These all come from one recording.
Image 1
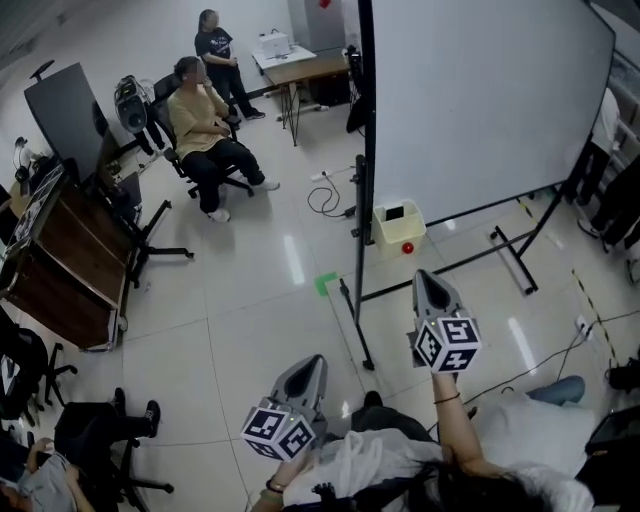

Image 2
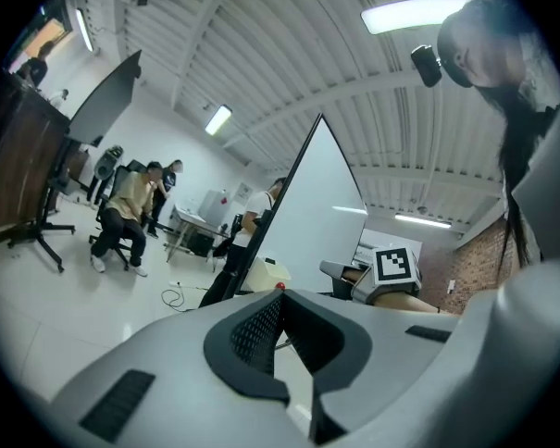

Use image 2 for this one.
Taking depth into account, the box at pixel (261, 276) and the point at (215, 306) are 15 inches apart.
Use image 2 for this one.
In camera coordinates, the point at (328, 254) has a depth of 35 inches.
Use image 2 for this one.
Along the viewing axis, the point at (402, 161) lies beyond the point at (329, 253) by 33 inches.
